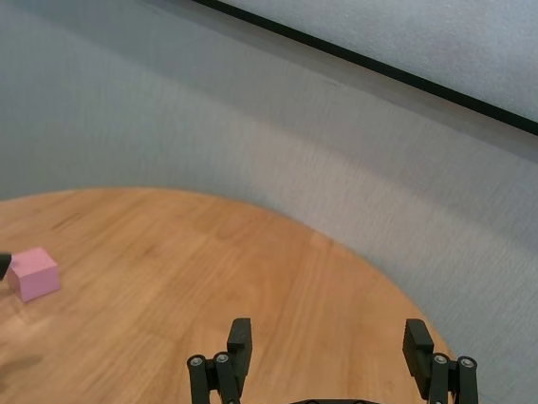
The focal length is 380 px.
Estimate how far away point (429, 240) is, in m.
0.495
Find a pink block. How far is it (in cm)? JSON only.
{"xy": [34, 274], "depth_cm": 32.1}
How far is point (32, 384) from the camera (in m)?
0.274
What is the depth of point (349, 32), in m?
0.424
